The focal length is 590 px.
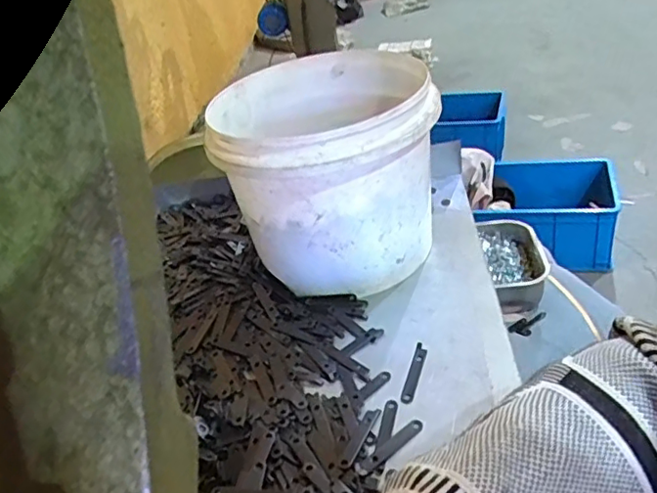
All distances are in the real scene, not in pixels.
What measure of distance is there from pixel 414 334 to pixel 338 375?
2.67 inches

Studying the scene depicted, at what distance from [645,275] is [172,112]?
7.052ft

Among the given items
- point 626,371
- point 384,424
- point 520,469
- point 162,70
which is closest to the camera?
point 520,469

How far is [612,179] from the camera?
1.867 metres

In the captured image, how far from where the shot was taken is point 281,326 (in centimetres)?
47.3

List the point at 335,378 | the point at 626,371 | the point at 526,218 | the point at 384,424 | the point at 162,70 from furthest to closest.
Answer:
1. the point at 162,70
2. the point at 526,218
3. the point at 335,378
4. the point at 384,424
5. the point at 626,371

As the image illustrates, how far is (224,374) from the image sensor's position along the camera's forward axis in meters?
0.432

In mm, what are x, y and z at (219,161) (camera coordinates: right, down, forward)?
(-83, -64, 447)

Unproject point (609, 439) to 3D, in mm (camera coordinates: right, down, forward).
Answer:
(123, 84, 255)

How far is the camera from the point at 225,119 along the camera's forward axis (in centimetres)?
52.3

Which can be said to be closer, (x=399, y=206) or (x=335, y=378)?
(x=335, y=378)

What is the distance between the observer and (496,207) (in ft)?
5.626

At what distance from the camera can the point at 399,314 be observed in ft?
1.545

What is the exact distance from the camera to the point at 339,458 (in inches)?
14.09

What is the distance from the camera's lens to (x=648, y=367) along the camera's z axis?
279 millimetres

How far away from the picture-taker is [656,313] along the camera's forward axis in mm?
1566

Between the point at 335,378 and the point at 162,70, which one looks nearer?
the point at 335,378

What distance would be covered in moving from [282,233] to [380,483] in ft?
0.671

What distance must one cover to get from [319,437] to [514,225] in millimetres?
630

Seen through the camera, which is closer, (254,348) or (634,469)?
(634,469)

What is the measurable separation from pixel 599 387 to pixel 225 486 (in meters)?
0.217

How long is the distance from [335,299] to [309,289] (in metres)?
0.025

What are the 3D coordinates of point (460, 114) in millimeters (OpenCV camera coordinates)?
(510, -506, 2256)
